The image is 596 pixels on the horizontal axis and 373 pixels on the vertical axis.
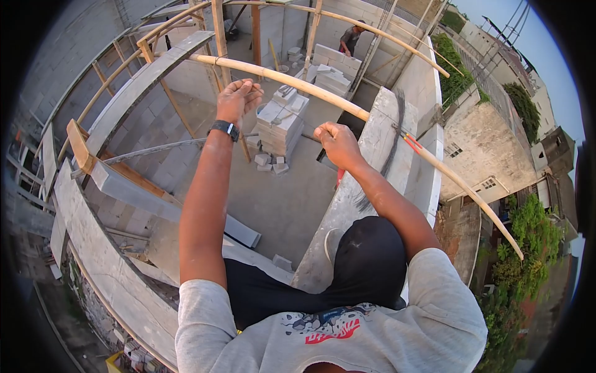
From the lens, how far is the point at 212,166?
0.334 m

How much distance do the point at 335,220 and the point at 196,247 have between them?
0.571 metres

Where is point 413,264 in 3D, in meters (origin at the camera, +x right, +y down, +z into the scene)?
(0.216, 0.141, 0.289)

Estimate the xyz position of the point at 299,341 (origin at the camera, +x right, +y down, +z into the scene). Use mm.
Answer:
(3, 249, 240)

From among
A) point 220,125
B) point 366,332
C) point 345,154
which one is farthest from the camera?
point 345,154

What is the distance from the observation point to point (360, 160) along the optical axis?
1.228 feet

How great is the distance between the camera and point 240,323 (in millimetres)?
287

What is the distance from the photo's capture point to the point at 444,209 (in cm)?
595.8

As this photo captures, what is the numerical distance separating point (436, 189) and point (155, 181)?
2878mm

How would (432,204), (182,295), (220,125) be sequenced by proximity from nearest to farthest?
(182,295) → (220,125) → (432,204)

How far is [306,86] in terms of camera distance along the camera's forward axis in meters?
1.046

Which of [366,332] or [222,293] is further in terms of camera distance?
[222,293]

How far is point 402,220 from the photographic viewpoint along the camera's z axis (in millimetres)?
331

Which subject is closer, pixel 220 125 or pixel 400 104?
pixel 220 125

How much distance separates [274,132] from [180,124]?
117.0 cm

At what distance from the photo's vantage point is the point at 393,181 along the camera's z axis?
2.716 feet

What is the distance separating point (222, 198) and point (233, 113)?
6.69 inches

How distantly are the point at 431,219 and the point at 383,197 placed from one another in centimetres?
83.3

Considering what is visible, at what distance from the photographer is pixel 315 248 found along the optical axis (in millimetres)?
717

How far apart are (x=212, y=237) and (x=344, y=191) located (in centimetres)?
61.1

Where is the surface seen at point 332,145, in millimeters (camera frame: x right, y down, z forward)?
(72, -92, 392)

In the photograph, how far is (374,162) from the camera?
0.858m

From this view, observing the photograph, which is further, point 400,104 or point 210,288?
point 400,104
